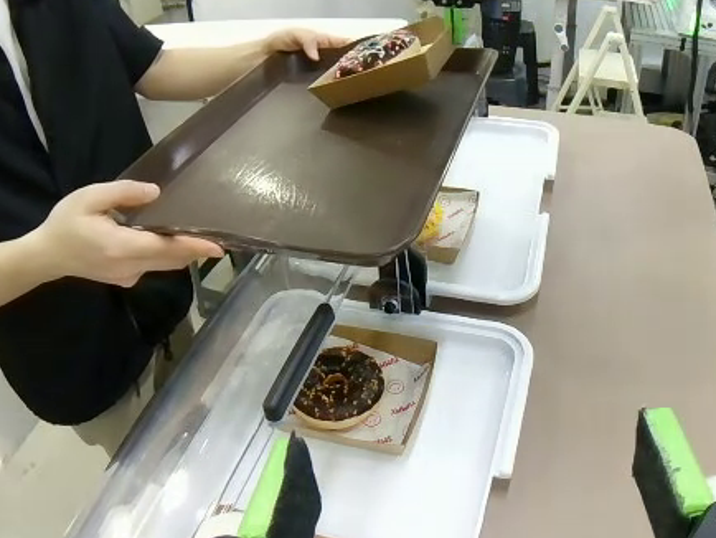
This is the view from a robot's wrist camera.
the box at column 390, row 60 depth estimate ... 22 inches
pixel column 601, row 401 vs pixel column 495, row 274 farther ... pixel column 495, row 274
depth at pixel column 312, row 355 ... 15 inches
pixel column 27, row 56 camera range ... 20 inches
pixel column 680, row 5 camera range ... 79 inches
